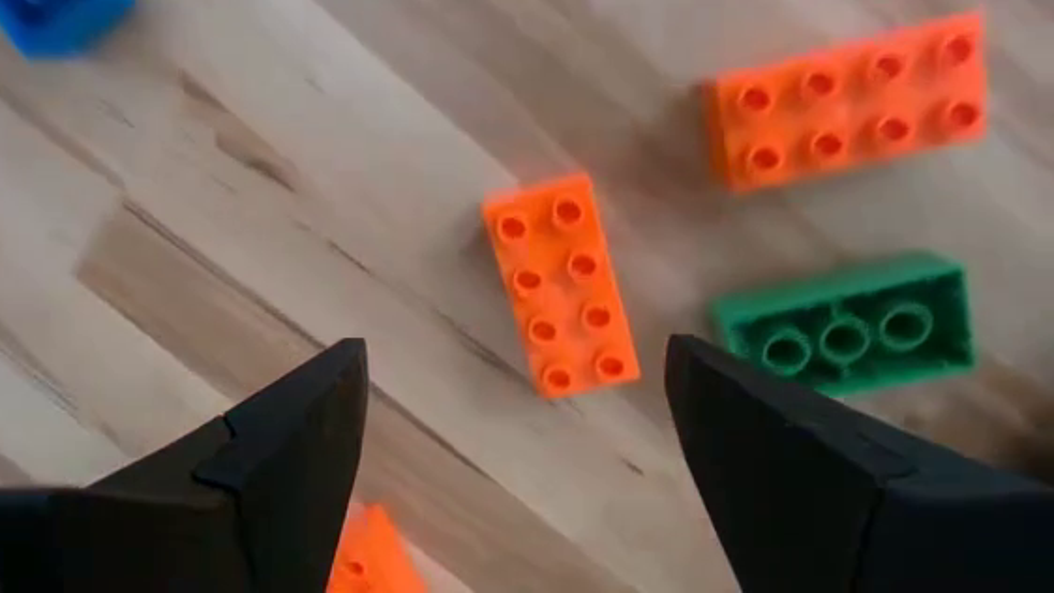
If the two objects switched spots, which would shift left in the camera's view, the green block at (844, 316) or the red block at (561, 293)?
[A] the red block [B] the green block
Answer: B
Is the green block at (844, 316)'s pixel x-coordinate greater than half the image width?
[A] no [B] yes
Answer: B
